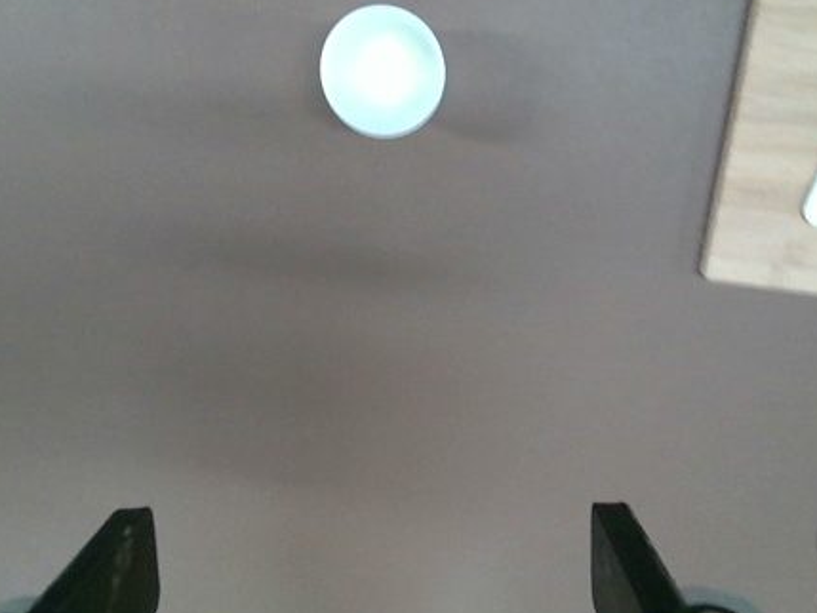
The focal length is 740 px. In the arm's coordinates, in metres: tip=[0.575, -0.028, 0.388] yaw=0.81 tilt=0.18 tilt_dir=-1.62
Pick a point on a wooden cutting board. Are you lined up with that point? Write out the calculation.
Wooden cutting board: at (781, 166)
Where the gripper would land: (473, 207)
Offset right in the image ≈ 0.209 m
Offset up in the image ≈ 0.032 m
Image right, in the arm's axes = (cos(yaw), sin(yaw)) = (cos(0.81), sin(0.81)) = (0.689, 0.724)
Image up, in the arm's axes = (-sin(yaw), cos(yaw)) = (-0.724, 0.689)
Move = offset right × image right + offset up × image up = 0.209 × (0.689, 0.724) + 0.032 × (-0.724, 0.689) = (0.121, 0.173) m
Target = tip + move = (0.575, -0.028) + (0.121, 0.173) = (0.696, 0.145) m
Distance to move = √(0.121² + 0.173²) = 0.211 m
Lined up (within 0.02 m)? 0.211 ≥ 0.02, so no
